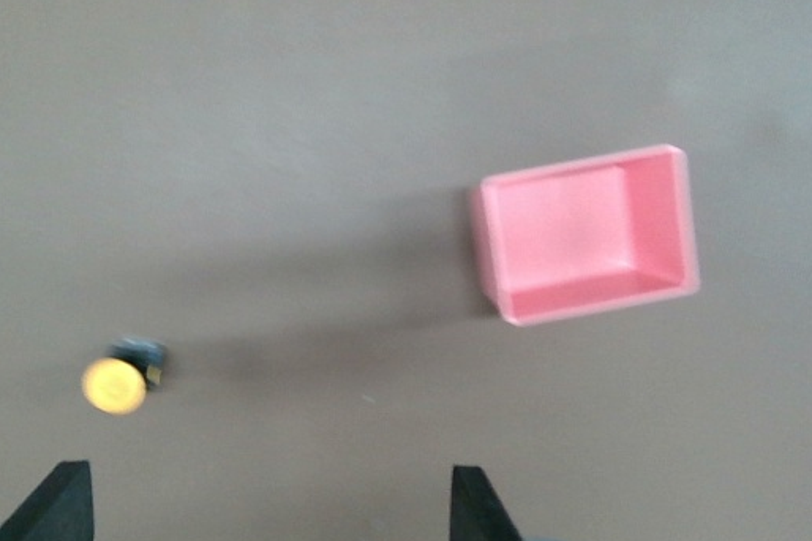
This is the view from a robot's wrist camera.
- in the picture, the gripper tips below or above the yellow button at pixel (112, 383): below
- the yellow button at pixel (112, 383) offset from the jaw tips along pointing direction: 27 centimeters
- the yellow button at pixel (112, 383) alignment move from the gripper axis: 13 centimeters left, 6 centimeters down
